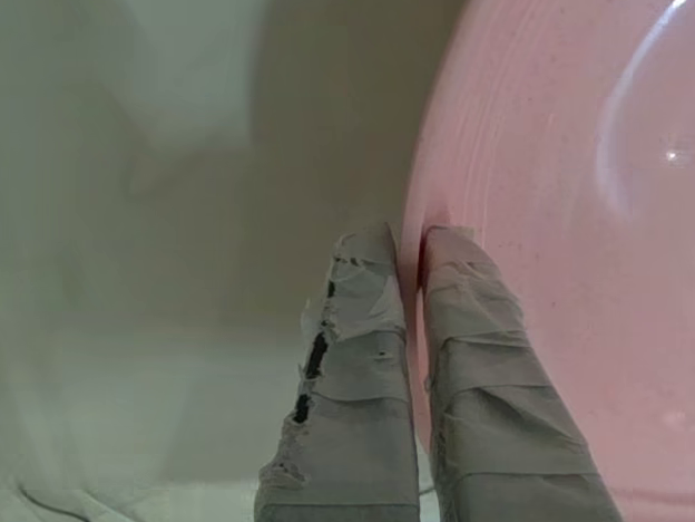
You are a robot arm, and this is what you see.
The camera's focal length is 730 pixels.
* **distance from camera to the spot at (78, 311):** 17.9 centimetres.
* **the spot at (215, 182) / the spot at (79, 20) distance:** 4.2 centimetres.
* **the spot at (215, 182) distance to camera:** 16.2 centimetres.
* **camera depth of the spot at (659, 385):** 18.2 centimetres.
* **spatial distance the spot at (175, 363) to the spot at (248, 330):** 2.2 centimetres.
